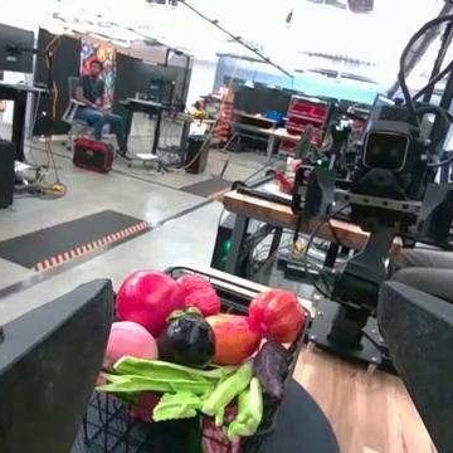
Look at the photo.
**Question:** If the gripper's fingertips can travel only 70cm, is the dark eggplant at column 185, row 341 within reach? (yes/no)
**Answer:** Yes.

**Question:** If we moved the basket at column 118, row 433 instead of the camera, which way sideways would it need to go to be horizontally centred in the photo?
**Answer:** right

**Question:** Does moving the gripper forward 40cm result in the fingertips passing the basket at column 118, row 433? (yes/no)
**Answer:** Yes.

**Question:** To get to the dark eggplant, what vertical direction in the photo does the basket at column 118, row 433 need to move in?
**Answer:** up

